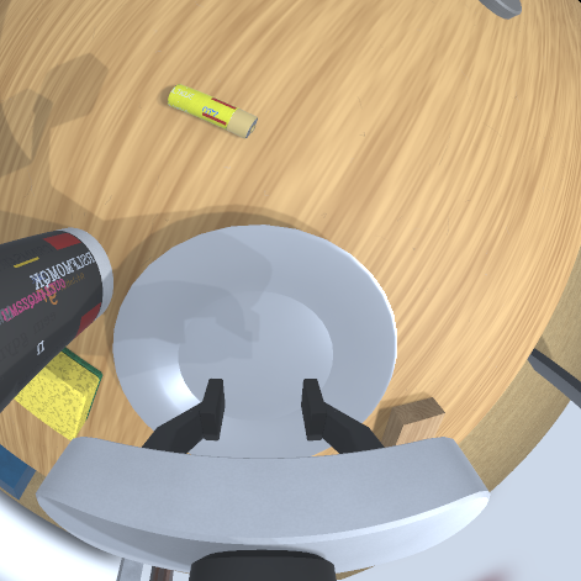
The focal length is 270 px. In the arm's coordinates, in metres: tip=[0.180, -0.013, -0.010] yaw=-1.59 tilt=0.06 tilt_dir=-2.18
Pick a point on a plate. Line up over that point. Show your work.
Plate: at (254, 336)
Spot straight below the gripper: (260, 353)
Offset right in the picture: about -0.003 m
Offset up in the picture: about 0.013 m
Picture right, in the arm's axes = (cos(yaw), sin(yaw)) = (cos(-1.59), sin(-1.59)) = (-0.019, -1.000)
Picture up, in the arm's axes = (-sin(yaw), cos(yaw)) = (1.000, -0.019)
Move = offset right * picture right + offset up * picture up = -0.003 * (-0.019, -1.000) + 0.013 * (1.000, -0.019) = (0.013, 0.003) m
New position = tip + move = (0.180, -0.013) + (0.013, 0.003) = (0.193, -0.010) m
Length of the move = sqrt(0.013^2 + 0.003^2) = 0.013 m
Lined up before moving (within 0.02 m)? 0.013 < 0.02, so yes
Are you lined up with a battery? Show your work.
Battery: at (212, 110)
Spot straight below the gripper: (260, 353)
Offset right in the picture: about -0.026 m
Offset up in the picture: about 0.147 m
Picture right, in the arm's axes = (cos(yaw), sin(yaw)) = (cos(-1.59), sin(-1.59)) = (-0.019, -1.000)
Picture up, in the arm's axes = (-sin(yaw), cos(yaw)) = (1.000, -0.019)
Move = offset right * picture right + offset up * picture up = -0.026 * (-0.019, -1.000) + 0.147 * (1.000, -0.019) = (0.147, 0.023) m
New position = tip + move = (0.180, -0.013) + (0.147, 0.023) = (0.327, 0.010) m
Length of the move = sqrt(0.147^2 + 0.023^2) = 0.149 m
Lined up (within 0.02 m)? 0.149 >= 0.02, so no
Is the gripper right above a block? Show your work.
Block: at (412, 422)
Spot straight below the gripper: (260, 353)
Offset right in the picture: about 0.126 m
Offset up in the picture: about -0.068 m
Picture right, in the arm's axes = (cos(yaw), sin(yaw)) = (cos(-1.59), sin(-1.59)) = (-0.019, -1.000)
Picture up, in the arm's axes = (-sin(yaw), cos(yaw)) = (1.000, -0.019)
Move = offset right * picture right + offset up * picture up = 0.126 * (-0.019, -1.000) + (-0.068) * (1.000, -0.019) = (-0.070, -0.125) m
New position = tip + move = (0.180, -0.013) + (-0.070, -0.125) = (0.110, -0.138) m
Length of the move = sqrt((-0.070)^2 + (-0.125)^2) = 0.143 m
Lined up (within 0.02 m)? 0.143 >= 0.02, so no
